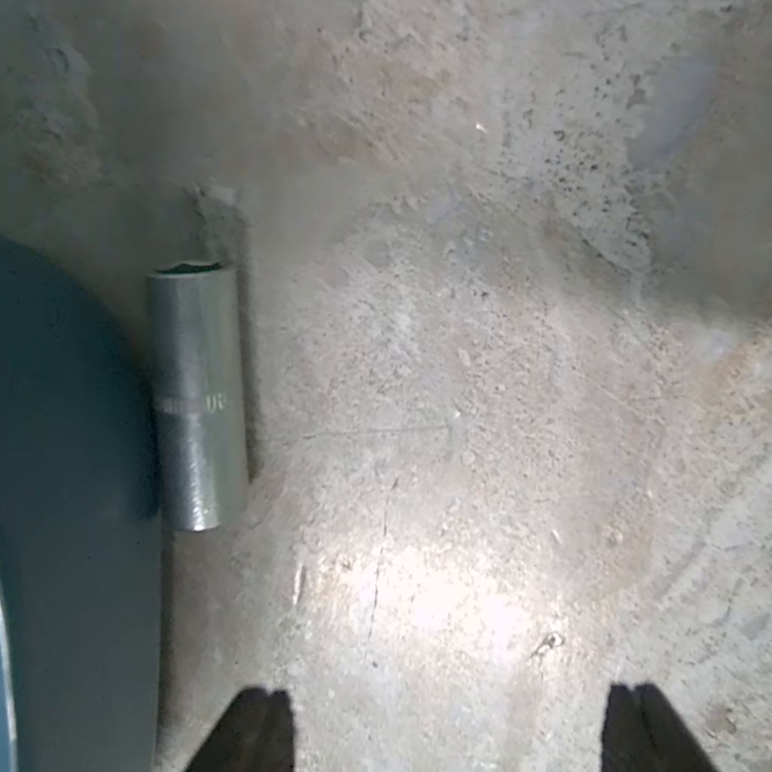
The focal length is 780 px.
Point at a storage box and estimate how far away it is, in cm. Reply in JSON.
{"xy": [74, 368], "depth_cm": 13.1}
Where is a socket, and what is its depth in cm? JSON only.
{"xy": [197, 397], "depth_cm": 14.4}
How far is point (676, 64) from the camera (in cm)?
13.6
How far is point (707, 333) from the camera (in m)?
0.14
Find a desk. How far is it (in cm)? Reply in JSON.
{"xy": [750, 199], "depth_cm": 13.8}
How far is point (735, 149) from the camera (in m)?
0.14
